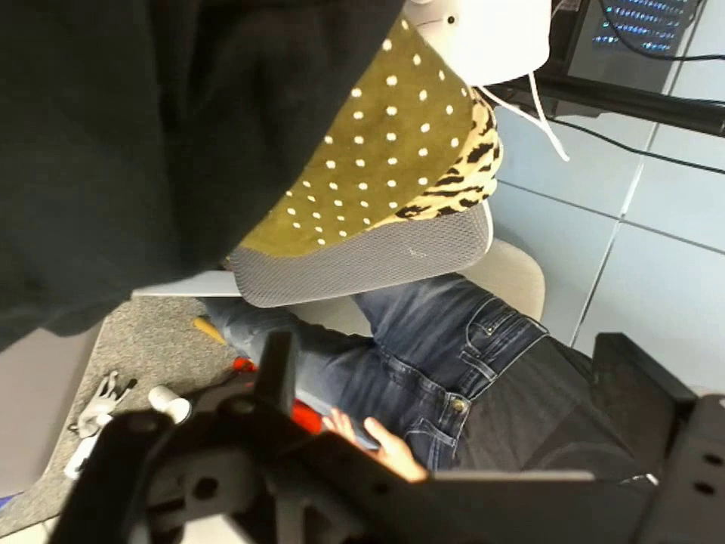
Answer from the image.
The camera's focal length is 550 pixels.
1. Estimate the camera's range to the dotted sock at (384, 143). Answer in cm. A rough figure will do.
about 25 cm
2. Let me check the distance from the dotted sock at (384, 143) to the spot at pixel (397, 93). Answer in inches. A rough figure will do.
about 1 in
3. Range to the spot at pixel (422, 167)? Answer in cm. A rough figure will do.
about 26 cm
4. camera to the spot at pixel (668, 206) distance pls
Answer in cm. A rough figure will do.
about 123 cm
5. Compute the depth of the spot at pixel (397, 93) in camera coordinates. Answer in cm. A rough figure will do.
about 23 cm
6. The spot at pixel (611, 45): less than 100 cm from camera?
yes
